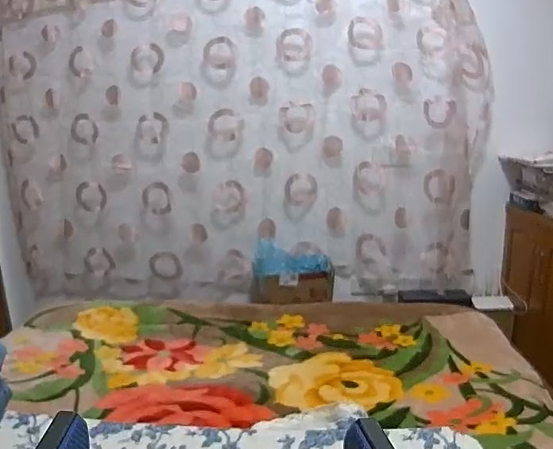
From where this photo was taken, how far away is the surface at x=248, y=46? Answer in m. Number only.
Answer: 2.07
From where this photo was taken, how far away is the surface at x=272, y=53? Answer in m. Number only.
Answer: 2.07
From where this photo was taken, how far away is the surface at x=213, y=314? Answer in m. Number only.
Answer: 1.50
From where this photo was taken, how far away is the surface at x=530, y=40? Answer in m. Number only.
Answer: 2.00
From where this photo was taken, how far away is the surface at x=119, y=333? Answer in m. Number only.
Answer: 1.36
